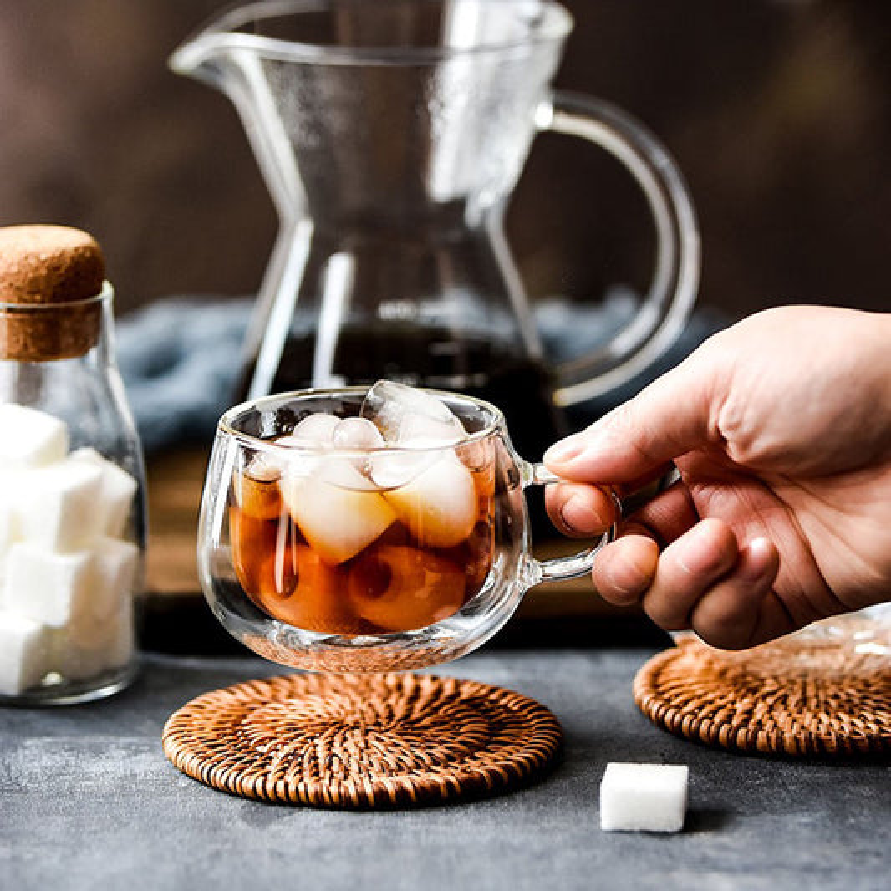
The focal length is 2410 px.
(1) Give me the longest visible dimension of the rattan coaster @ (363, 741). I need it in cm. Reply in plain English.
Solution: Tip to tip, the rattan coaster @ (363, 741) measures about 10.8 centimetres.
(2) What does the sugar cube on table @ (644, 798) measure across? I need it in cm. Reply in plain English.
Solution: The real width of the sugar cube on table @ (644, 798) is roughly 2.2 centimetres.
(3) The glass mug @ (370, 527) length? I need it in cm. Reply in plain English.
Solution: Lengthwise, the glass mug @ (370, 527) comes in at around 10.7 centimetres.
